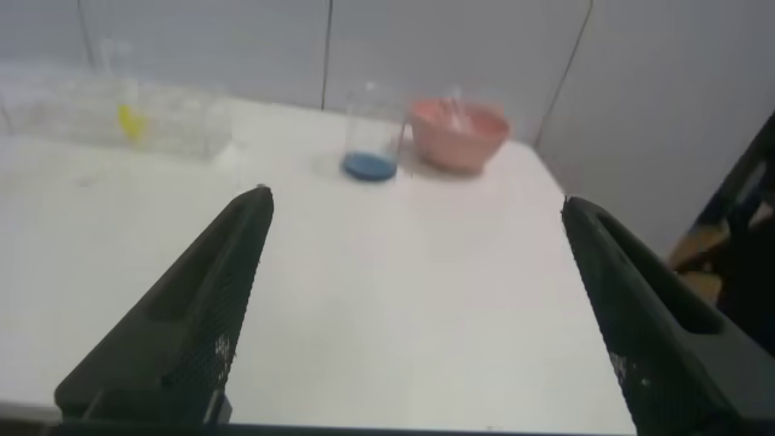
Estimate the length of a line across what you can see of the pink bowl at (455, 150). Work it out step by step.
Physical span ~ 12.4 cm
Edge pixels: (413, 131), (503, 142)
Apparent span = sqrt((503 - 413)**2 + (142 - 131)**2) = 91 px
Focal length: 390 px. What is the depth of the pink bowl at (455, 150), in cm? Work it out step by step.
Distance = focal length * physical span / apparent span = 390 * 12.4 / 91 = 53.1 cm
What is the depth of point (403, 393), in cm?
26.8
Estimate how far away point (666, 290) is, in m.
0.085
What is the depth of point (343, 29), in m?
0.636
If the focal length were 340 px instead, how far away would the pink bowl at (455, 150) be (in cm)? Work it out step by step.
Distance = focal length * physical span / apparent span = 340 * 12.4 / 91 = 46.3 cm
